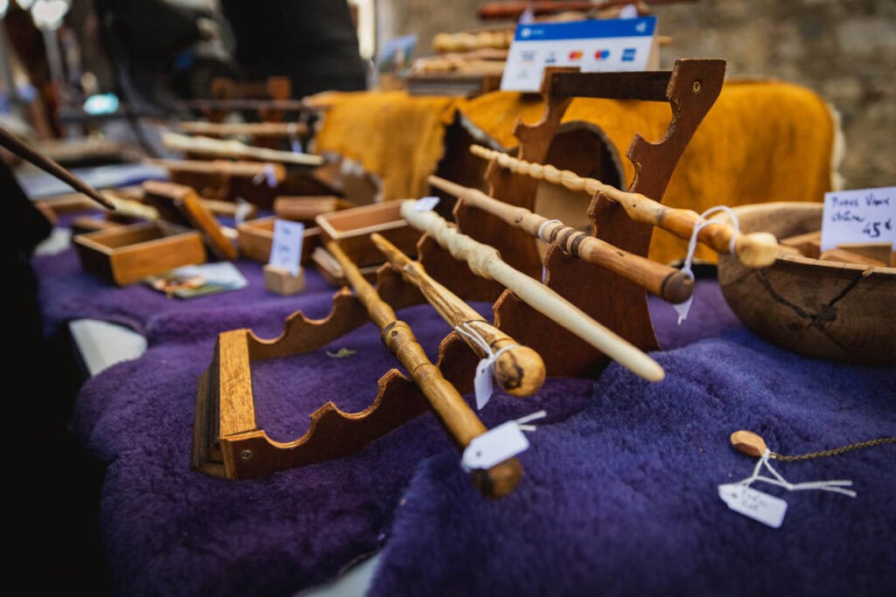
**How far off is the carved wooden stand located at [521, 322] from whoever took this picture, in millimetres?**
Around 476 millimetres

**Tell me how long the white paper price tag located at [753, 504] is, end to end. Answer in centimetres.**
Around 4.0 centimetres

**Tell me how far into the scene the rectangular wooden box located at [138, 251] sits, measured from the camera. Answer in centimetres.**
Around 82.4 centimetres

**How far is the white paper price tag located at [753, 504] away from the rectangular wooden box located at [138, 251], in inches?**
Around 28.9 inches

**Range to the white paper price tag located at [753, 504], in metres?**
Around 0.382 metres

